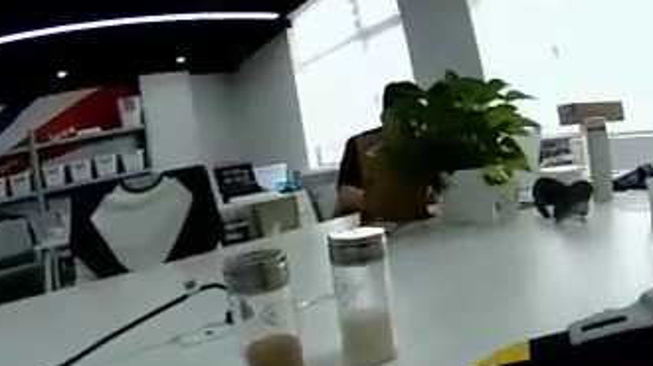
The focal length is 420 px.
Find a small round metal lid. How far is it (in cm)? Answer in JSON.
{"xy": [361, 244], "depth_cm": 35.4}
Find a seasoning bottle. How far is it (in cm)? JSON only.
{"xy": [264, 317], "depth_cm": 32.6}
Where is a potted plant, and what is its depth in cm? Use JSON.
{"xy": [458, 133], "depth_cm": 88.0}
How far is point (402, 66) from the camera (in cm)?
308.7
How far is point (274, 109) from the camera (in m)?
4.851
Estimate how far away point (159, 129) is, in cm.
500.9
